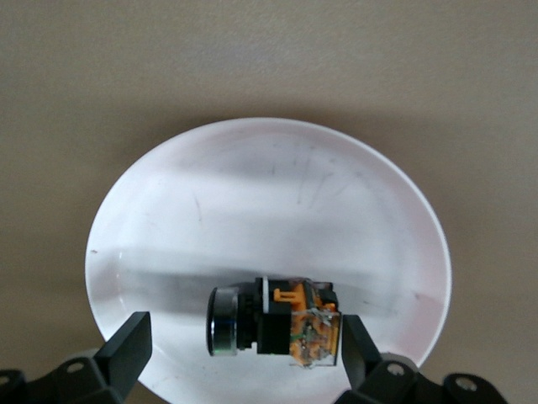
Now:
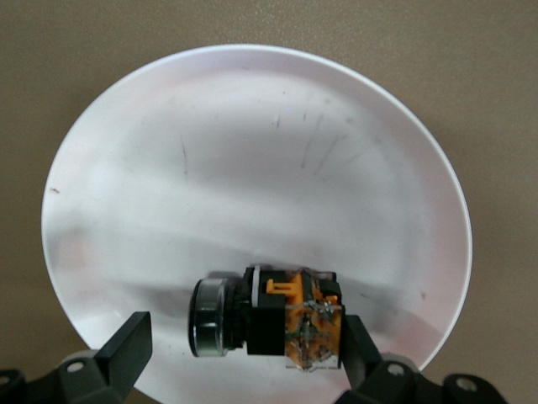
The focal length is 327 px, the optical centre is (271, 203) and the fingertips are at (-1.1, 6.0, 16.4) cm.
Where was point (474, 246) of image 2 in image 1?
[452, 252]
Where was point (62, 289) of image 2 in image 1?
[100, 315]
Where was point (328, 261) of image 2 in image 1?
[326, 273]
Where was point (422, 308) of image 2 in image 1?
[416, 306]
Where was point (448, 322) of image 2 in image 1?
[440, 318]
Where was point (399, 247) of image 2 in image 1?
[388, 257]
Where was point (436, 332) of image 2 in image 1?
[431, 327]
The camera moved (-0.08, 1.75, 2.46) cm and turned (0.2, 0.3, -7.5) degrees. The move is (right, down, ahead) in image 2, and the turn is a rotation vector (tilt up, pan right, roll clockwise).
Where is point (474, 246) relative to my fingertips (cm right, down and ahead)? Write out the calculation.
In image 1: (452, 252)
Lens distortion: small
Without the rotation = (452, 252) rotated by (-0.2, -0.3, 7.5) degrees = (442, 276)
Parallax in x = 442 - 474 = -32 px
Pixels from centre = 442 - 271 = 171 px
Depth = (focal length · move right - pixels from centre · move ahead) / parallax = (327 · (-0.08) - 171 · 2.46) / (-32) = (-26.16 - 420.66) / (-32) = -446.82 / (-32) = 14.0 cm
Right of the camera = (x - centre x) · depth / focal length = (474 - 271) · 14.0 / 327 = 8.7 cm
Down from the camera = (y - centre y) · depth / focal length = (246 - 203) · 14.0 / 327 = 1.8 cm
Offset = (right, down, depth) - fingertips = (8.7, 1.8, 14.0) - (-1.1, 6.0, 16.4) = (9.8, -4.2, -2.4) cm
Between the fingers? no
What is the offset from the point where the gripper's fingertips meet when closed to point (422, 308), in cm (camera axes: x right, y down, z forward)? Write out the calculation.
In image 1: (416, 306)
Lens distortion: small
Without the rotation = (416, 306) rotated by (-0.2, -0.3, 7.5) degrees = (399, 325)
Parallax in x = 399 - 422 = -23 px
Pixels from centre = 399 - 271 = 128 px
Depth = (focal length · move right - pixels from centre · move ahead) / parallax = (327 · (-0.08) - 128 · 2.46) / (-23) = (-26.16 - 314.88) / (-23) = -341.04 / (-23) = 14.8 cm
Right of the camera = (x - centre x) · depth / focal length = (422 - 271) · 14.8 / 327 = 6.8 cm
Down from the camera = (y - centre y) · depth / focal length = (308 - 203) · 14.8 / 327 = 4.8 cm
Offset = (right, down, depth) - fingertips = (6.8, 4.8, 14.8) - (-1.1, 6.0, 16.4) = (7.9, -1.2, -1.6) cm
Between the fingers? no
